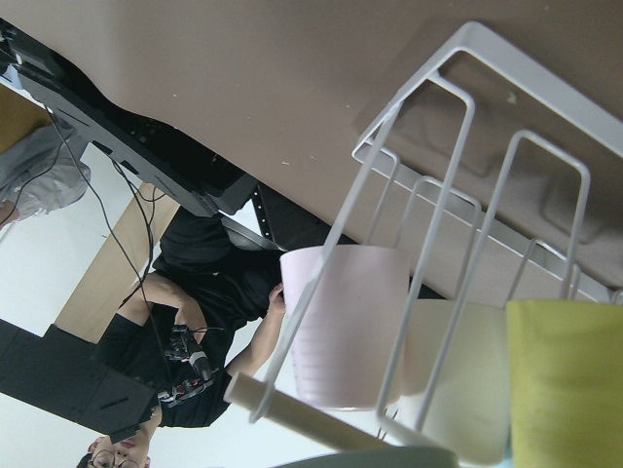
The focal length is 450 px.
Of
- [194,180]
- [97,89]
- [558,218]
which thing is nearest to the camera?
[558,218]

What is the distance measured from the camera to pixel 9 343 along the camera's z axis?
0.861m

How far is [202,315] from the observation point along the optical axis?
148.6cm

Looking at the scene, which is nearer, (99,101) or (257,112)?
(257,112)

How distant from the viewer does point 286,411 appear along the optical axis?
18.6 cm

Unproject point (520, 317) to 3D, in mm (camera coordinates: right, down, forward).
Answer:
(85, 33, 185)

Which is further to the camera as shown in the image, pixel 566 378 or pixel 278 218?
pixel 278 218

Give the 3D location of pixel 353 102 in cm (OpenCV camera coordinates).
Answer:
(2.5, -7.9, 26.8)

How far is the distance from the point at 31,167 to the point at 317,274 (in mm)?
1341

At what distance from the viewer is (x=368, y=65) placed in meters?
0.233

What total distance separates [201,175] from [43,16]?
0.196 meters

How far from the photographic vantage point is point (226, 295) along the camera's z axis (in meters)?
1.503

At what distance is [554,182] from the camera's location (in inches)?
9.71

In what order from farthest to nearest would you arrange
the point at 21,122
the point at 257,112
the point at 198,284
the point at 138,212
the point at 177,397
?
the point at 198,284 > the point at 21,122 > the point at 177,397 > the point at 138,212 > the point at 257,112

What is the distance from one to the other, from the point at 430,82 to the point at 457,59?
2.4 centimetres

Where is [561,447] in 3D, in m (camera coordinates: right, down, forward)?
(0.091, 0.077, 0.165)

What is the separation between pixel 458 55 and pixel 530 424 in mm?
156

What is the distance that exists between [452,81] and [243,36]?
12.1 centimetres

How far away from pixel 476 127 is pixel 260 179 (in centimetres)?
26.5

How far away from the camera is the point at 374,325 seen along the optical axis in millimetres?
228

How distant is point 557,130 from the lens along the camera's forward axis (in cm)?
21.0

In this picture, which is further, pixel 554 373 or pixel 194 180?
pixel 194 180

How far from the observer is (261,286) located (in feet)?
4.873
